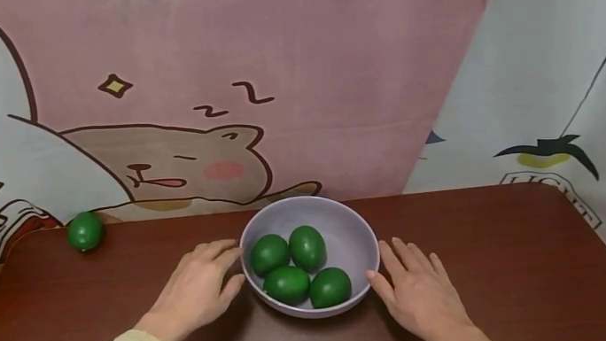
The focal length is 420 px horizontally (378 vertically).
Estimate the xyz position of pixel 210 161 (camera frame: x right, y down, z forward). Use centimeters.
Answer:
(-14.3, -1.6, 62.9)

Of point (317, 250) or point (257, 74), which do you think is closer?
point (257, 74)

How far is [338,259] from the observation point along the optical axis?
0.683m

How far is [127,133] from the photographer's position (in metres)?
0.552

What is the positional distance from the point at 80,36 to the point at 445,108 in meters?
0.482

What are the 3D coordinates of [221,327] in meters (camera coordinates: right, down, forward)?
(-0.125, 0.265, 0.643)

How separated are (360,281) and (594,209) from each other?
0.414 meters

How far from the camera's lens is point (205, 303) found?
0.490 m

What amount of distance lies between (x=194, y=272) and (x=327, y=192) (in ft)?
1.052

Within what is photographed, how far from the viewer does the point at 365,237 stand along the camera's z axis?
25.68 inches

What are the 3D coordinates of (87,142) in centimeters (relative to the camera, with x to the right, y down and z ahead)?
(-30.6, -4.3, 55.8)

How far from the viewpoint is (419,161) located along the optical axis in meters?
0.720

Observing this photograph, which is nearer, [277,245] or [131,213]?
[277,245]

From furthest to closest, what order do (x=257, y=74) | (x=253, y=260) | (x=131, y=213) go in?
(x=131, y=213) > (x=253, y=260) > (x=257, y=74)

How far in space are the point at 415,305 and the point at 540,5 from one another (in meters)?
0.400

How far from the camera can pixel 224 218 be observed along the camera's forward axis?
0.816m

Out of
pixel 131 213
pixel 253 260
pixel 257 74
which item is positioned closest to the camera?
pixel 257 74

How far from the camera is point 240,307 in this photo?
0.663m

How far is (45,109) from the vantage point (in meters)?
0.492

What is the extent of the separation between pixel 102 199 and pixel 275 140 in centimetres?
33.5

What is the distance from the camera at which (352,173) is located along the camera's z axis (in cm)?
71.6

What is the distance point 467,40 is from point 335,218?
338 millimetres
